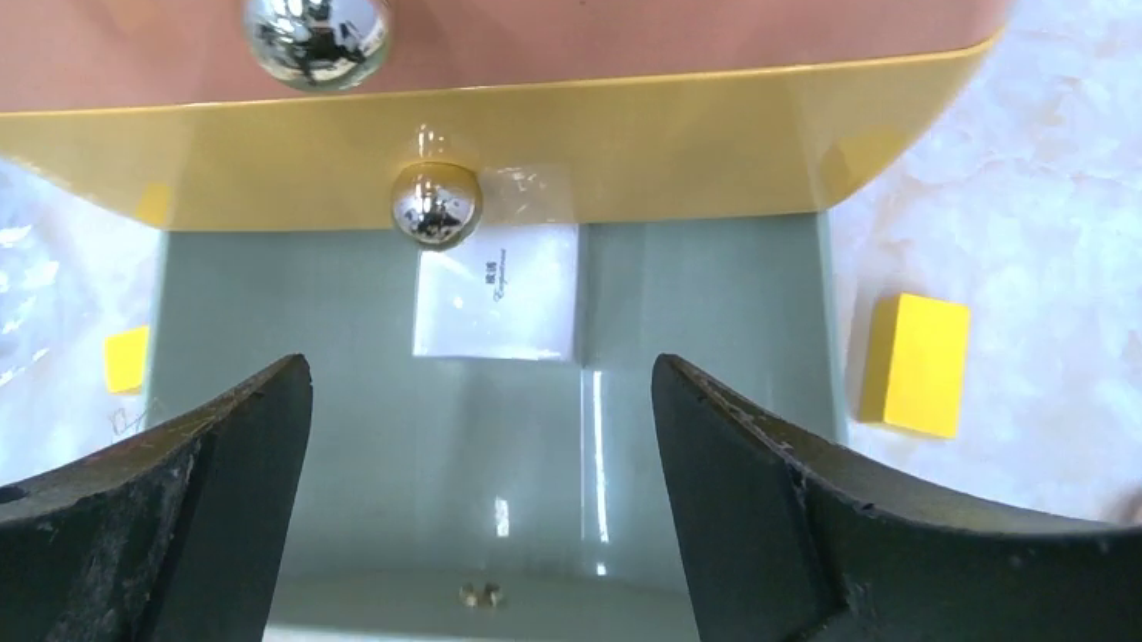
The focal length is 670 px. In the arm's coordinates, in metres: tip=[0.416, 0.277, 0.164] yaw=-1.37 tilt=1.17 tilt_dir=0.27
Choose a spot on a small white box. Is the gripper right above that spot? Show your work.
Small white box: at (497, 287)
Where the gripper would land: (540, 420)
Offset right in the picture ≈ -0.008 m
Offset up in the picture ≈ 0.038 m
Picture right, in the arm's axes = (cos(yaw), sin(yaw)) = (cos(-1.37), sin(-1.37)) = (0.199, -0.980)
Picture up, in the arm's axes = (-sin(yaw), cos(yaw)) = (0.980, 0.199)
Move = offset right * picture right + offset up * picture up = -0.008 * (0.199, -0.980) + 0.038 * (0.980, 0.199) = (0.036, 0.015) m
New position = tip + move = (0.416, 0.277) + (0.036, 0.015) = (0.452, 0.292) m
Distance to move = sqrt(0.036^2 + 0.015^2) = 0.039 m
Lined up (within 0.02 m)? 0.039 >= 0.02, so no
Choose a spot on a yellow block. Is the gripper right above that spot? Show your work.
Yellow block: at (919, 325)
Where the gripper would land: (540, 420)
Offset right in the picture ≈ 0.145 m
Offset up in the picture ≈ 0.031 m
Picture right, in the arm's axes = (cos(yaw), sin(yaw)) = (cos(-1.37), sin(-1.37)) = (0.199, -0.980)
Picture up, in the arm's axes = (-sin(yaw), cos(yaw)) = (0.980, 0.199)
Move = offset right * picture right + offset up * picture up = 0.145 * (0.199, -0.980) + 0.031 * (0.980, 0.199) = (0.059, -0.136) m
New position = tip + move = (0.416, 0.277) + (0.059, -0.136) = (0.475, 0.141) m
Distance to move = sqrt(0.059^2 + (-0.136)^2) = 0.148 m
Lined up (within 0.02 m)? 0.148 >= 0.02, so no
